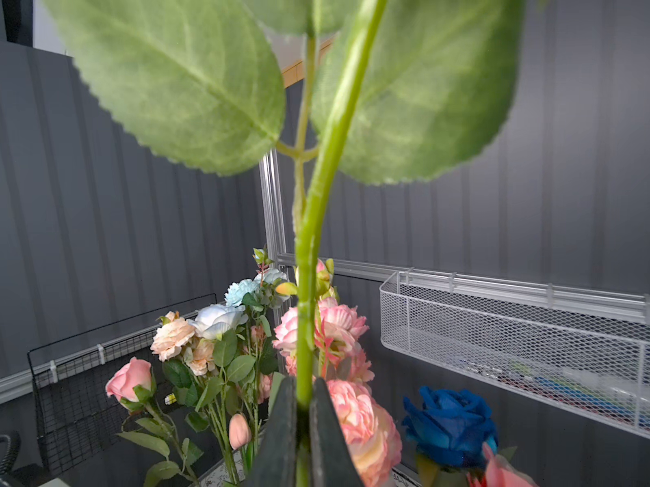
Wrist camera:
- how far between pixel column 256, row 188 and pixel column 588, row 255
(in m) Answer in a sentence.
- Measured point to point, pixel column 256, row 188 and pixel column 588, row 255 are 0.746 m apart.
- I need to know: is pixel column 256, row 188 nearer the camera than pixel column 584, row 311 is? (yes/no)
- no
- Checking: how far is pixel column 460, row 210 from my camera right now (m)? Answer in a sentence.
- The depth of pixel column 460, row 210 is 0.539 m.
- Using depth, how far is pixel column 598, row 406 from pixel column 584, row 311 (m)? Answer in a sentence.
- From pixel column 598, row 406 to pixel column 584, row 311 it is 0.119 m.
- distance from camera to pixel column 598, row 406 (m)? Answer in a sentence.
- Along the camera's viewing axis, pixel column 598, row 406 is 0.374 m out.
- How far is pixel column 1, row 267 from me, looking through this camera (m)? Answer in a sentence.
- The distance from the camera to pixel column 1, row 267 is 0.432 m.
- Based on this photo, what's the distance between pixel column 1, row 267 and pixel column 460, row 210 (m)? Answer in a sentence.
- Pixel column 1, row 267 and pixel column 460, row 210 sit about 0.832 m from each other.
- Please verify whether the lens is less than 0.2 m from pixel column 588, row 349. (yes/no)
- no
